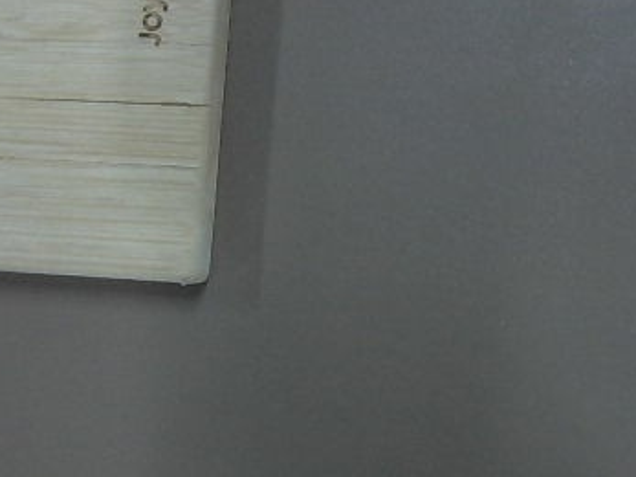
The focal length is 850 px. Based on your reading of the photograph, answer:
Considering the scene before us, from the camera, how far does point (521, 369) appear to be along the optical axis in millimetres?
301

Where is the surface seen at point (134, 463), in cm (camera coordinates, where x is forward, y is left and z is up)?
(33.0, 6.8, -8.3)

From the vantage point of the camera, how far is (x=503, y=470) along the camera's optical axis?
302 millimetres

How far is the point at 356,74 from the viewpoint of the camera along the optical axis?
31.4 centimetres

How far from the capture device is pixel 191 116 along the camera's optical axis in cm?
30.9

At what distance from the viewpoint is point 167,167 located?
12.25 inches

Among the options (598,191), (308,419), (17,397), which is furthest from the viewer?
(17,397)

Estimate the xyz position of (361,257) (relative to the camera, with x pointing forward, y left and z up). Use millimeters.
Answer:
(313, -16, -7)

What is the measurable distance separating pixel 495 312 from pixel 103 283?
0.487ft

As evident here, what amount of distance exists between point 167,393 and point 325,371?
60mm

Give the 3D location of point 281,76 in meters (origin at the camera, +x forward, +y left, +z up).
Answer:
(0.320, 0.014, 0.062)

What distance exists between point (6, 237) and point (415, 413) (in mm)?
163

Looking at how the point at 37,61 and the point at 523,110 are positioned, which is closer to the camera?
the point at 523,110

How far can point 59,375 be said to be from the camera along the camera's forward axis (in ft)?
1.10

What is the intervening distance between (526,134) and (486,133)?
15 mm

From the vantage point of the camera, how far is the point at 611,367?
0.29 meters

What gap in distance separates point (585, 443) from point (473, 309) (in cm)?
6.0

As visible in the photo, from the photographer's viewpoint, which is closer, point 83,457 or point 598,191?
point 598,191

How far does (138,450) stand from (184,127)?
0.399 ft

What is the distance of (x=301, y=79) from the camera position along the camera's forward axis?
12.52 inches

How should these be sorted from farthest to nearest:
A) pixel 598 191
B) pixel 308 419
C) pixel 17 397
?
pixel 17 397 > pixel 308 419 > pixel 598 191

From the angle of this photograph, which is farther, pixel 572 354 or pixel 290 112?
pixel 290 112

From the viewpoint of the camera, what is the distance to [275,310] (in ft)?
1.05
